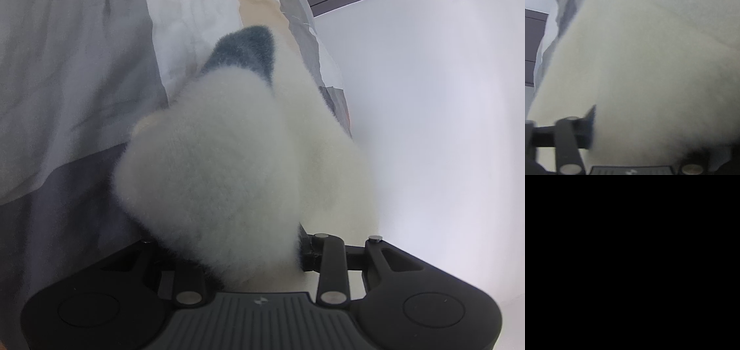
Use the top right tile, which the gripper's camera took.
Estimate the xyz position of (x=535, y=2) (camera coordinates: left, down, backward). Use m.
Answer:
(0.633, -0.531, -1.155)

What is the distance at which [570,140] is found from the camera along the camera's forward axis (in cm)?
7.9

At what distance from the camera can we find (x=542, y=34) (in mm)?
1406

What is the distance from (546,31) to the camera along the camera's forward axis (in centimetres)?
77.1

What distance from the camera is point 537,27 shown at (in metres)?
1.33

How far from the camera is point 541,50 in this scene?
0.84 metres

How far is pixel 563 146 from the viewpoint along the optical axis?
0.242 feet

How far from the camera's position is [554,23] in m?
0.70

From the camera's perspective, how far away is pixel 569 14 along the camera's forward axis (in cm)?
51.9

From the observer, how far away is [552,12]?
74.9 centimetres
